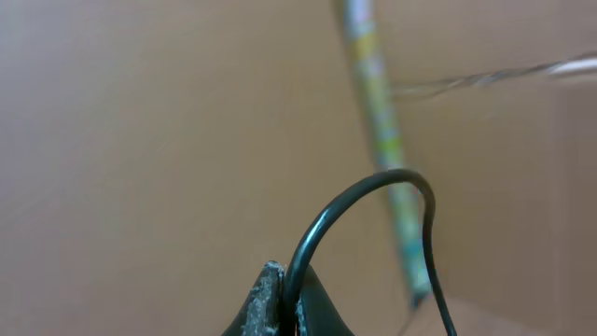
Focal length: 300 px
Which would the camera see as farther away: the pale strip at pixel [382, 140] or pixel [119, 311]?
=> pale strip at pixel [382, 140]
Does pixel [477, 203] sit beyond the 68cm mark from the camera? (yes/no)
=> no
I want to know how far pixel [480, 241] is from the camera. In centimeters, please.
=> 50.8
